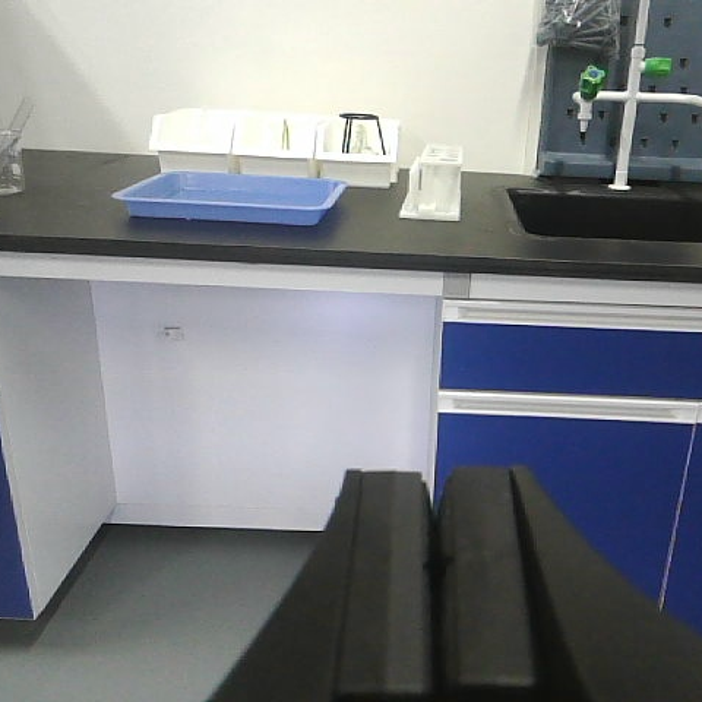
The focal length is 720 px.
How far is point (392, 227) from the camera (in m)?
1.13
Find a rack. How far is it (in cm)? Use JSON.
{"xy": [435, 183], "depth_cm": 119.8}
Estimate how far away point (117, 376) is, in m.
1.48
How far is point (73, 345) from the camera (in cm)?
135.3
